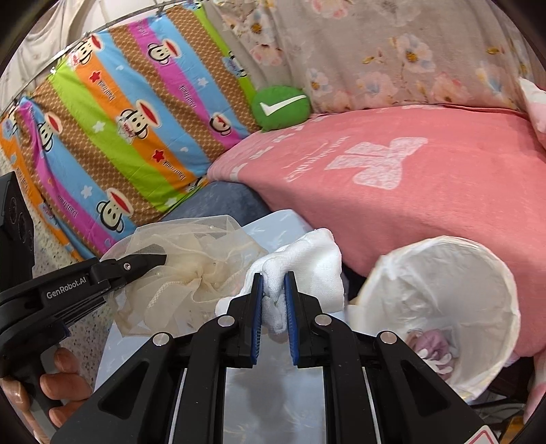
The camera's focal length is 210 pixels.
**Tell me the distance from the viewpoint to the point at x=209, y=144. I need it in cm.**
106.2 cm

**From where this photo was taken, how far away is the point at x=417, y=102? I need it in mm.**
631 mm

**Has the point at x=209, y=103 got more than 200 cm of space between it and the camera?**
no

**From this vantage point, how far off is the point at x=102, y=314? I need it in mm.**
722 mm

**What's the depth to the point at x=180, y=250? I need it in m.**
0.156 m

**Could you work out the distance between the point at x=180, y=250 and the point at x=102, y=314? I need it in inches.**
41.0 in

